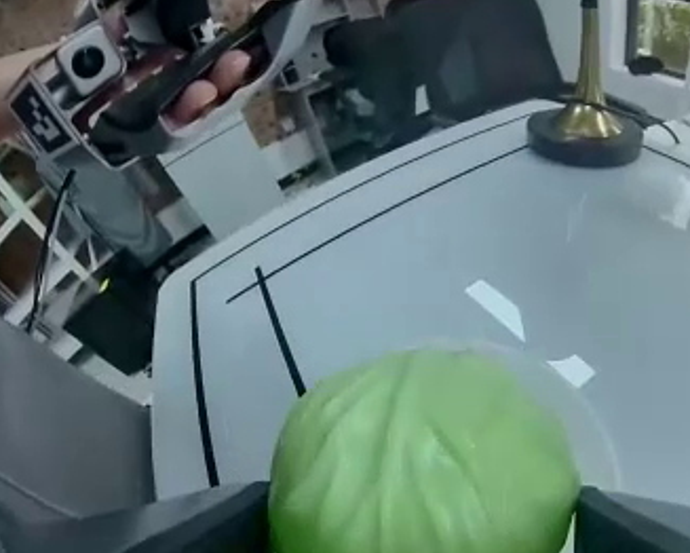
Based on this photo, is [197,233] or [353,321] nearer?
[353,321]

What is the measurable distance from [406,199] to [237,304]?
0.593 ft

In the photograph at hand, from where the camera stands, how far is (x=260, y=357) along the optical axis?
22.5 cm

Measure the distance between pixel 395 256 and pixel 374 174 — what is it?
6.13 inches

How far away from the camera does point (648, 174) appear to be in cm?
21.0

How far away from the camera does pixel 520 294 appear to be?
176mm

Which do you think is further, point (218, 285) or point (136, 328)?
point (136, 328)

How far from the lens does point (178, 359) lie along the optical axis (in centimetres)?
26.3

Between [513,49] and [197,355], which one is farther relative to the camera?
[513,49]

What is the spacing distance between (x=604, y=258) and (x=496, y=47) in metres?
0.952

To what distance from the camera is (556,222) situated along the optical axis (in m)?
0.208

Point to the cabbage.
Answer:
[420, 490]

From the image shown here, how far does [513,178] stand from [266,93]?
2471 millimetres

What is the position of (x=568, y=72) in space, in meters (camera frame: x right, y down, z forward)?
(1.734, -1.815, 2.097)

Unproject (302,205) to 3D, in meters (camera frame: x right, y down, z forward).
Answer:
(-0.048, -0.080, 0.370)

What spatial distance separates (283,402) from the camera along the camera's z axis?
0.188 m

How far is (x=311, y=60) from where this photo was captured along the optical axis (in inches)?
84.77

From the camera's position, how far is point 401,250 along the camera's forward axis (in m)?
0.249
